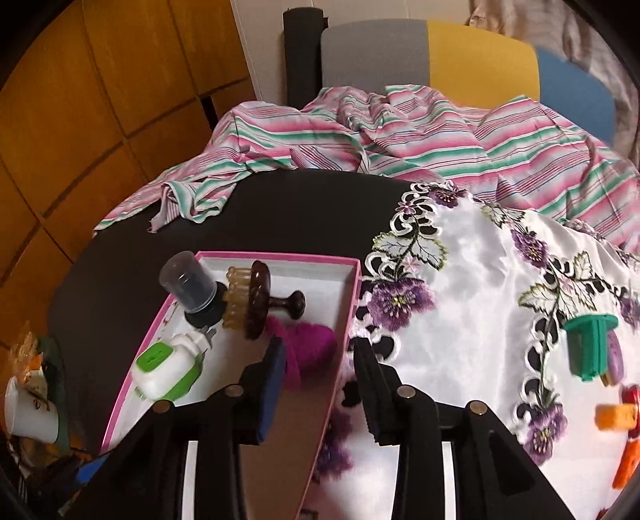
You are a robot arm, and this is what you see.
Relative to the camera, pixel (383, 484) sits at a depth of 12.1 centimeters.
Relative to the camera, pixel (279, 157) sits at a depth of 39.2 centimeters.
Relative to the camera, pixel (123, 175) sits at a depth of 57.8 centimeters.
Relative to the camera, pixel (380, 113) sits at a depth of 48.8 centimeters.
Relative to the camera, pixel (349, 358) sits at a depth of 18.6 centimeters.
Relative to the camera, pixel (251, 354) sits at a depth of 20.2 centimeters.
